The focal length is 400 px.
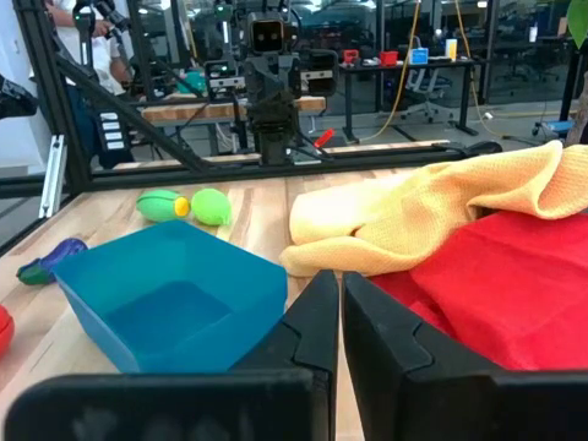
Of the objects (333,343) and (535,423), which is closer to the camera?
(535,423)

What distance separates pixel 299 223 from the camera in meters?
0.464

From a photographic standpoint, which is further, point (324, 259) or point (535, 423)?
point (324, 259)

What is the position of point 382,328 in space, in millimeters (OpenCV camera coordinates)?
(16, 20, 72)

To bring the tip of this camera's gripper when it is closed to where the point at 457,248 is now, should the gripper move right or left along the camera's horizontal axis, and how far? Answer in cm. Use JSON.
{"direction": "right", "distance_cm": 11.7}

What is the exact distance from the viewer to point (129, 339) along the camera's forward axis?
0.355m

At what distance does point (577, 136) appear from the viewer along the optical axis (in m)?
0.306

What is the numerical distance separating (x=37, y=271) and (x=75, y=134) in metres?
0.352

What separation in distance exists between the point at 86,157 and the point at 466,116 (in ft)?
15.435

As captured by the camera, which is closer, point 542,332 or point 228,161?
point 542,332

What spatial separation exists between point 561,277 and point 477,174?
113 mm

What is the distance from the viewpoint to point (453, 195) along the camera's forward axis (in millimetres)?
343

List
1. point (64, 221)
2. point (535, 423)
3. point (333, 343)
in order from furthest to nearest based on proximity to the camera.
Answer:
point (64, 221)
point (333, 343)
point (535, 423)

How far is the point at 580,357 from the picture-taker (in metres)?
0.217

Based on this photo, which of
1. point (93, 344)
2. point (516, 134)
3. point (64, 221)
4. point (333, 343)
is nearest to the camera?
point (333, 343)

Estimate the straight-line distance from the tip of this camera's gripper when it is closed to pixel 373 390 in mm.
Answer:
37

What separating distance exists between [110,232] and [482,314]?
1.646ft

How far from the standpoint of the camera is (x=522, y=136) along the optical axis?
3754 millimetres

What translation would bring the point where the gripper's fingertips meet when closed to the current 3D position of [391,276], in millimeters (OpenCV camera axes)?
(77, 34, 263)

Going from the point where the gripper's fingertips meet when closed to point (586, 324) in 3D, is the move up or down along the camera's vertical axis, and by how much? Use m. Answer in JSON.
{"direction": "down", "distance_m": 0.041}

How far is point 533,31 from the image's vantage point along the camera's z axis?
172.84 inches

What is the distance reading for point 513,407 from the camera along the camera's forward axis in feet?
0.111

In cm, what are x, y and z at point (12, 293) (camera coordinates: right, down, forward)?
(-30.3, 7.9, 43.9)

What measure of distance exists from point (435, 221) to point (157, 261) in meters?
0.280

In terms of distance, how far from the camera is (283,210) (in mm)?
602

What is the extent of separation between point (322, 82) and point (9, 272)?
18.55 inches

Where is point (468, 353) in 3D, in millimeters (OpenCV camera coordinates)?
(28, 21, 62)
